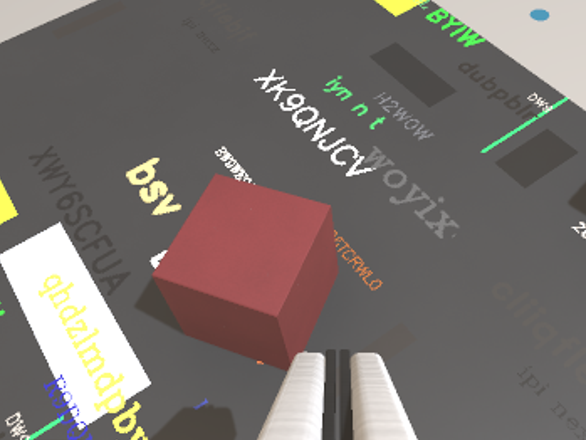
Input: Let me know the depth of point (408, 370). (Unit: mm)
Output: The camera sees point (408, 370) at a depth of 209 mm.
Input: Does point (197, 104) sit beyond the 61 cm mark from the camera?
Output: No
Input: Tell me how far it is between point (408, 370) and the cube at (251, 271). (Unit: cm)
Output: The segment joining point (408, 370) and the cube at (251, 271) has a length of 6.2 cm.
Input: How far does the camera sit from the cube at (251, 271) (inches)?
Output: The cube at (251, 271) has a depth from the camera of 7.5 in.
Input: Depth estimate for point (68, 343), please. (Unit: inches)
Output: Looking through the camera, point (68, 343) is about 9.0 in away.
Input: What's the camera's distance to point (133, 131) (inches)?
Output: Point (133, 131) has a depth from the camera of 11.3 in.
